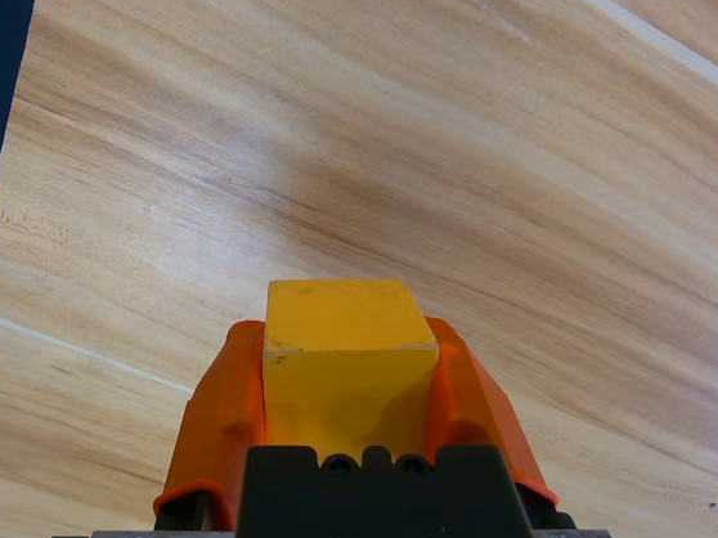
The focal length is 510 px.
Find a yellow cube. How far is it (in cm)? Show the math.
Pixel: (351, 352)
Endpoints: (264, 371), (432, 371)
Apparent size = 432 - 264 = 168 px
Actual size ~ 4.0 cm
Depth = focal length * actual size / apparent size = 510 * 4.0 / 168 = 12.1 cm
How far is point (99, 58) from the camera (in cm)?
18.6
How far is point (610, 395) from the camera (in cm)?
25.2
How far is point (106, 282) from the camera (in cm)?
22.1
